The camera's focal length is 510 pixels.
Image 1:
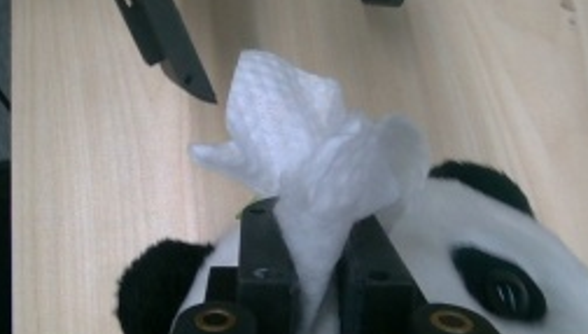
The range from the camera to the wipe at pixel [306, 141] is 11.0 cm.
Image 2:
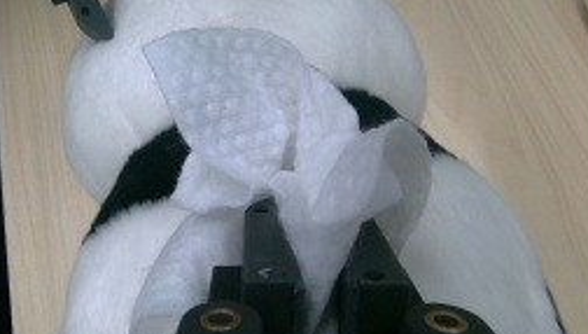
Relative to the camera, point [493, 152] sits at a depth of 26.3 cm.
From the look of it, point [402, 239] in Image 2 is 12.0 cm from the camera.
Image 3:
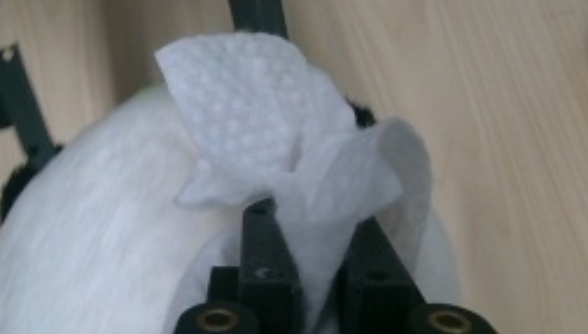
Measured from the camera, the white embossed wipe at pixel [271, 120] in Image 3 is 11.4 cm away.
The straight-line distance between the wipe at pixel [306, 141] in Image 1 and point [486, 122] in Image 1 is 14.7 cm.
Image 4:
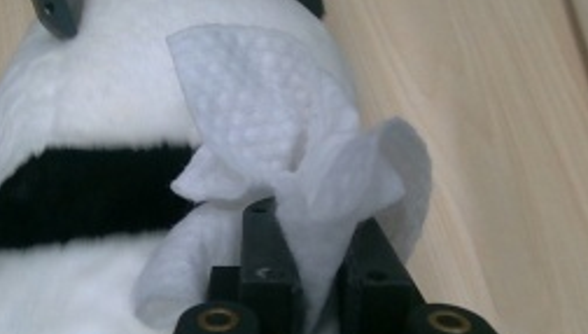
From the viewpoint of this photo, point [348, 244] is 9.1 cm away.
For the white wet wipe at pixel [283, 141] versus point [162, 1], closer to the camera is the white wet wipe at pixel [283, 141].
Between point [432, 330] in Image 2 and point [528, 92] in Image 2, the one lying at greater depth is point [528, 92] in Image 2.
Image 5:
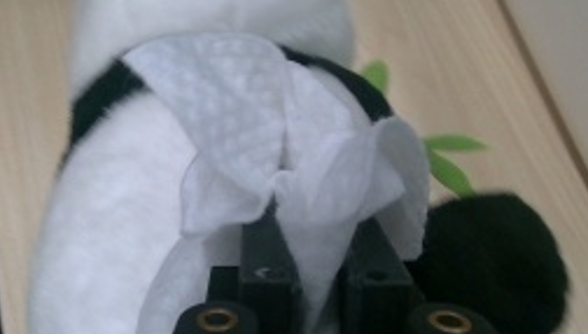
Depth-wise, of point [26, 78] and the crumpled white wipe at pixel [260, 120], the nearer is the crumpled white wipe at pixel [260, 120].
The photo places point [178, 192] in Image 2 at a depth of 12.0 cm.
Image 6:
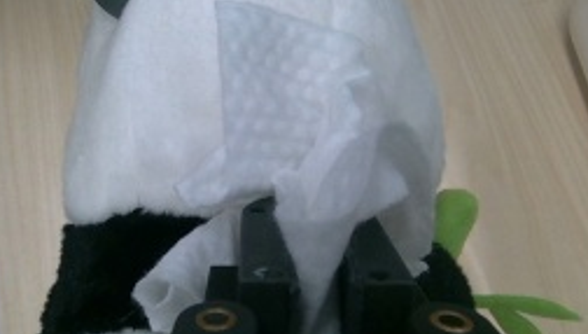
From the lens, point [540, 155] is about 28.5 cm away.
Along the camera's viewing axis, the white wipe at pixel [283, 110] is 11.2 cm out.
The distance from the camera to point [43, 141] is 25.3 cm.
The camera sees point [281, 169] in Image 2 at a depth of 11.4 cm.
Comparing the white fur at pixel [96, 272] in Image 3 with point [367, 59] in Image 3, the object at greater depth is point [367, 59] in Image 3.
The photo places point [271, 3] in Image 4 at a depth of 17.3 cm.
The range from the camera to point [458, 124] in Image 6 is 28.7 cm.
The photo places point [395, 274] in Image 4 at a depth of 7.8 cm.
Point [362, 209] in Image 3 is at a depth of 9.5 cm.
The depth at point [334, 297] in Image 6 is 8.6 cm.
